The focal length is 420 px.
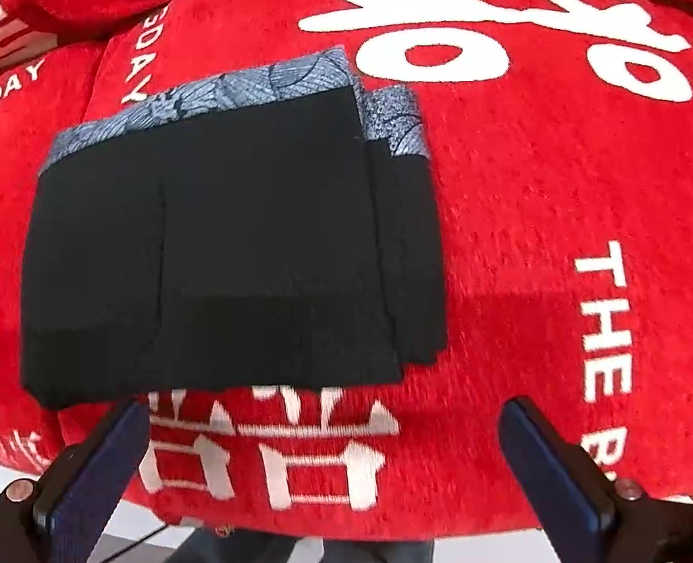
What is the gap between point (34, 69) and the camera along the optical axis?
0.351m

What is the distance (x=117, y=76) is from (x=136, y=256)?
0.258 m

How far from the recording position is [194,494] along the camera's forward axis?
28.9 centimetres

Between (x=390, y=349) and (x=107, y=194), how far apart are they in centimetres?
19.7

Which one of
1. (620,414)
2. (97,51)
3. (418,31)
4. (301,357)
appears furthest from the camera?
(97,51)

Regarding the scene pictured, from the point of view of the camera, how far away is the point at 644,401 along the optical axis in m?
0.240

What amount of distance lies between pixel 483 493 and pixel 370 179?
0.753ft

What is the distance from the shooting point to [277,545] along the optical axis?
1.637 ft

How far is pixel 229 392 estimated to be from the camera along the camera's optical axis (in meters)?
0.271

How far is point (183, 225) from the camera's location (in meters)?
0.216

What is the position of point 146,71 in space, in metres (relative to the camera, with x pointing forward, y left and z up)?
(0.329, 0.189, 0.203)

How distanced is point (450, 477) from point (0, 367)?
43.5 cm

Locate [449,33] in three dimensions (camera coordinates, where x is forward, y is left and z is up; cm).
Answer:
(29.1, -8.8, 20.4)

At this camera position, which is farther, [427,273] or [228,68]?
[228,68]

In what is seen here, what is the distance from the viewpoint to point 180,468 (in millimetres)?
283

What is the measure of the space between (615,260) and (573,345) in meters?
0.068

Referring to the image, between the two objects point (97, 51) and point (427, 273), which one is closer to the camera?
point (427, 273)

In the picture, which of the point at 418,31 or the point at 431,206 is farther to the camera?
the point at 418,31

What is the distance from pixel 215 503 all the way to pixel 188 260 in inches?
8.17

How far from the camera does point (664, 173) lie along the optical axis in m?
0.253

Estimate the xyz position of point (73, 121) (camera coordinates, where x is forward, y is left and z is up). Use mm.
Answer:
(354, 293, 175)

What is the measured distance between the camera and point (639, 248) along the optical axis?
248 mm

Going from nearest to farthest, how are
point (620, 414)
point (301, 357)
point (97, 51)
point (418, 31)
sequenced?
point (301, 357)
point (620, 414)
point (418, 31)
point (97, 51)
